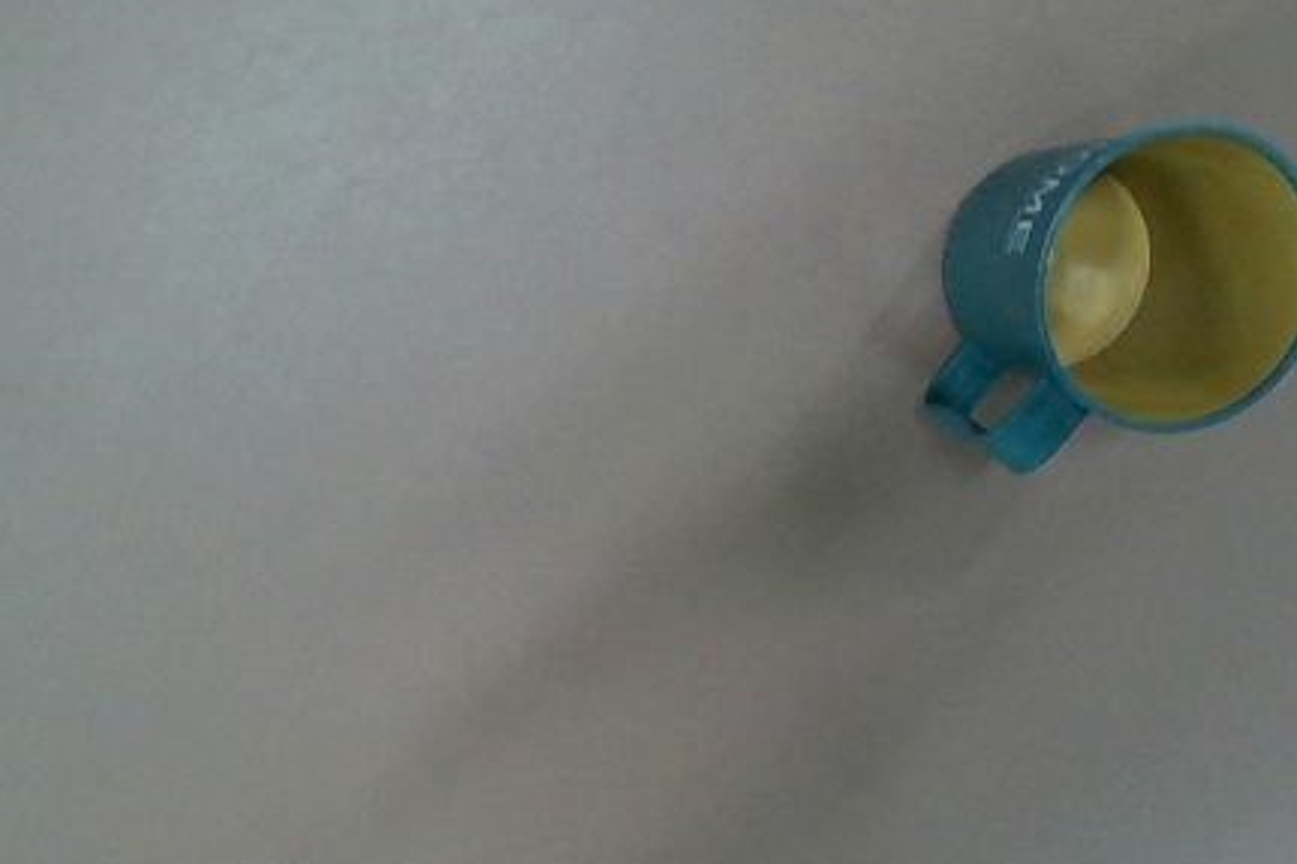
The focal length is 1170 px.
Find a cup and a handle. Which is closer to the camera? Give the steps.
Cup: at (1139, 272), depth ~ 40.4 cm
Handle: at (1027, 438), depth ~ 33.2 cm
Compare the depths: 33.2 < 40.4
Answer: handle
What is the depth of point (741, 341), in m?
0.39
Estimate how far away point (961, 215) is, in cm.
38.7
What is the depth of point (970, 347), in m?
0.39
